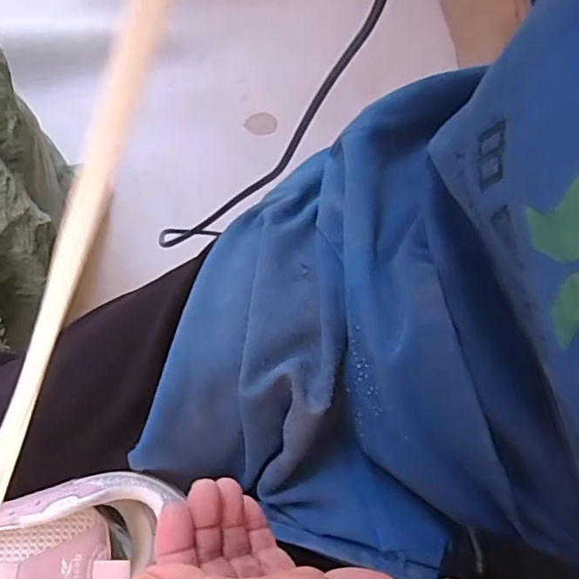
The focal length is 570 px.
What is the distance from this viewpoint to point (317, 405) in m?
0.334

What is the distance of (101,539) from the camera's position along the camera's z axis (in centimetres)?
31.6

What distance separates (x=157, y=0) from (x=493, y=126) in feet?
3.193

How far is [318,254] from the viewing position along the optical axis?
37.2 centimetres

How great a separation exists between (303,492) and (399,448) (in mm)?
73

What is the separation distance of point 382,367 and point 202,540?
129 millimetres

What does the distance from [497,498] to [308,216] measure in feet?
0.669

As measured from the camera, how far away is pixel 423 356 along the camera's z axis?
300mm

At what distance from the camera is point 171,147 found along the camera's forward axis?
0.928 m

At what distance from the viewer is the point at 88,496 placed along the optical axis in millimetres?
310

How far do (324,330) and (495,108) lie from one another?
0.452 ft

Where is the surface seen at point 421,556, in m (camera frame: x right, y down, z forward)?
(0.071, 0.150, 0.318)

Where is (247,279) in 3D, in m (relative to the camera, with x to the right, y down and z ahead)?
(-0.030, -0.004, 0.375)

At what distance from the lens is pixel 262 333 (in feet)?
1.153

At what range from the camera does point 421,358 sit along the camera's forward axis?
11.82 inches

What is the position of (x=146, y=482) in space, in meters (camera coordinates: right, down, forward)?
(-0.092, 0.125, 0.343)

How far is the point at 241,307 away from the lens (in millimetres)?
367

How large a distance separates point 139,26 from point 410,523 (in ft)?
3.233
